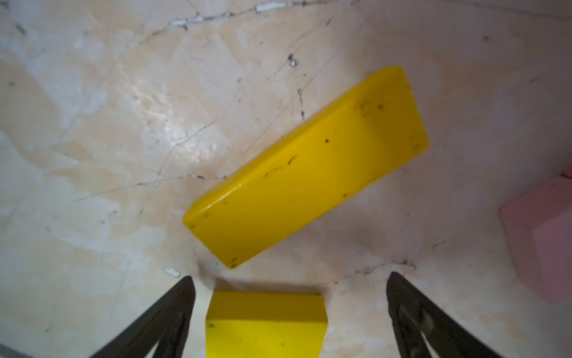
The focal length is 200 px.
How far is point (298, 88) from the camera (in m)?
0.075
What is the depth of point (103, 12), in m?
0.063
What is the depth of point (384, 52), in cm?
7.3
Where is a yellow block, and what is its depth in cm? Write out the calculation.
Position in the image: (364, 134)
Opposite edges: (200, 240), (414, 102)
Apparent span = √((414 − 200)² + (240 − 102)²) = 255 px
Real span ≈ 8.9 cm
Distance = focal length × real span ÷ apparent span = 200 × 8.9 ÷ 255 = 7.0 cm
